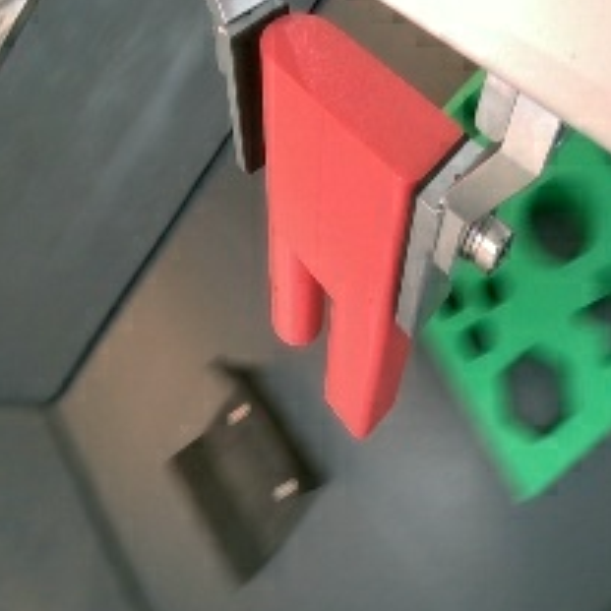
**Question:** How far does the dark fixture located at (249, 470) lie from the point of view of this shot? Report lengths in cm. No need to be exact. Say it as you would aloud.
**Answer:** Forty-seven centimetres

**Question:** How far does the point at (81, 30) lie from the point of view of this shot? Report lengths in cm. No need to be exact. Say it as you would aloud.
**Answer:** Forty-eight centimetres

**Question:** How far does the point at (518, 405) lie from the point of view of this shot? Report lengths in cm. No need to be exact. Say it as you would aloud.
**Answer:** Thirty-nine centimetres

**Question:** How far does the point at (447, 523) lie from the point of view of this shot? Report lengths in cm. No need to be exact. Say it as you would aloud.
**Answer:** Forty centimetres

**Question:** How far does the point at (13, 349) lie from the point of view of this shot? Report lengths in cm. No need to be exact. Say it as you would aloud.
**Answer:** Fifty-five centimetres

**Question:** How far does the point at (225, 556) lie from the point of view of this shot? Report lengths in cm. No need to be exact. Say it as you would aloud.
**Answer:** Forty-three centimetres

